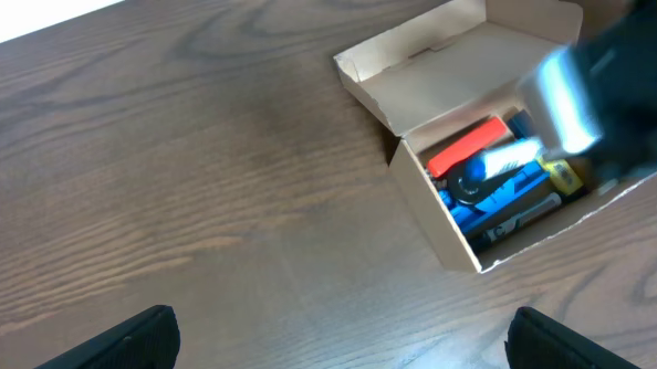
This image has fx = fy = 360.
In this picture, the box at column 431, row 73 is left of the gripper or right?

right

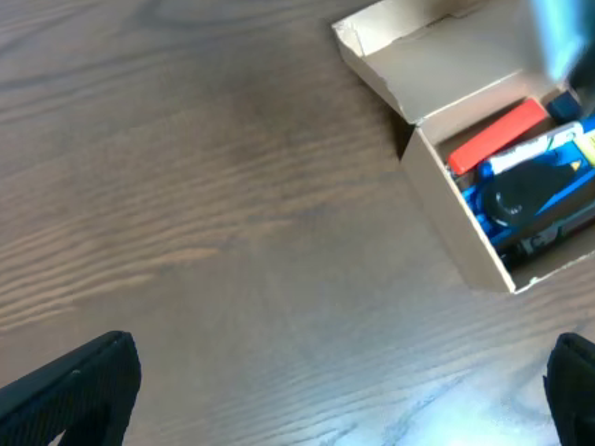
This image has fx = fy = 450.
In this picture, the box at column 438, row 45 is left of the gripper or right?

right

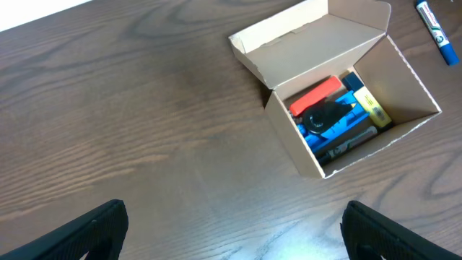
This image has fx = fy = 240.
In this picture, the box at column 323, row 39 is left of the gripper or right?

right

